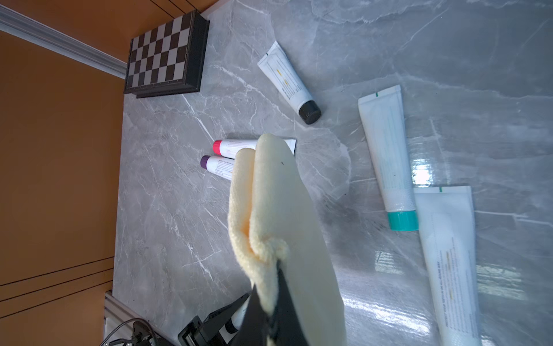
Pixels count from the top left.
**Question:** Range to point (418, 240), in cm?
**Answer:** 22.5

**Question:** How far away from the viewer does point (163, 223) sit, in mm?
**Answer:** 500

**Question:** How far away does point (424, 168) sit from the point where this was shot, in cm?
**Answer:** 22.7

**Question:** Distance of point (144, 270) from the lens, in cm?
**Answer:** 53.2

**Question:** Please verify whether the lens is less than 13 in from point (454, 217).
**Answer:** Yes.

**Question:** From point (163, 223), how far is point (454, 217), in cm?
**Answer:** 56.2

